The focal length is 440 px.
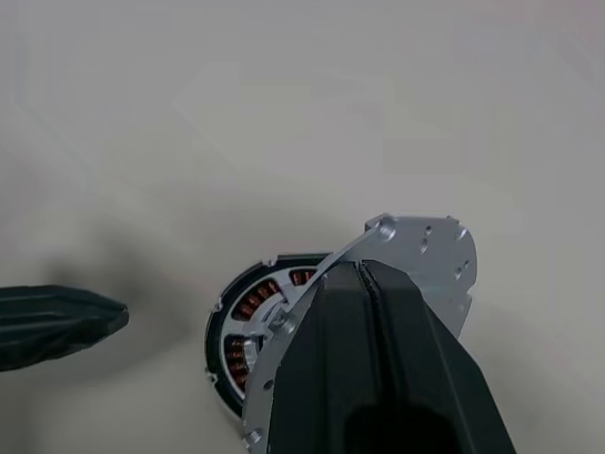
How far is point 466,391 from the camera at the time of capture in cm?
6.1

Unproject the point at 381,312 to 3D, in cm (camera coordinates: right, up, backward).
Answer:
(1.3, -1.4, -7.1)

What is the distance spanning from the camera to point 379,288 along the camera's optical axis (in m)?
0.077

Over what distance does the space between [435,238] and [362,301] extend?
52 millimetres

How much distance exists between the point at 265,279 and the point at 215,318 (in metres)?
0.029

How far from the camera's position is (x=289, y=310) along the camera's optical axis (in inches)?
3.93

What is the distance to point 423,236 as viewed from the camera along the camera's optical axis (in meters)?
0.114

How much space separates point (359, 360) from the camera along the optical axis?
0.063 meters

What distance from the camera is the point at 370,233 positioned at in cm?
10.4

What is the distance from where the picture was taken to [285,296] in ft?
0.656

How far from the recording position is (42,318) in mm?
166

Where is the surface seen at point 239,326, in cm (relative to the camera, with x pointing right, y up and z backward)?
(-2.7, -4.3, -19.0)

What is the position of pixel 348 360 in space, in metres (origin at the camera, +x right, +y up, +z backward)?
(0.007, -0.019, -0.063)

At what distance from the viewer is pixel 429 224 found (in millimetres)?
114
